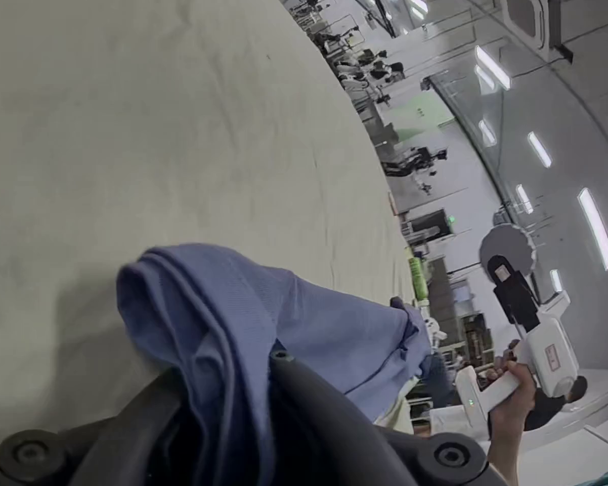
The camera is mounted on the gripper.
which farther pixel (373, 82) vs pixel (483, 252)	pixel (373, 82)
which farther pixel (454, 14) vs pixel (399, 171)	pixel (454, 14)
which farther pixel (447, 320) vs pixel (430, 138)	pixel (430, 138)
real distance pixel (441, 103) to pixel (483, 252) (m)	3.3
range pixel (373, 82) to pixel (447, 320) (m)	4.0
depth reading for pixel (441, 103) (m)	5.1
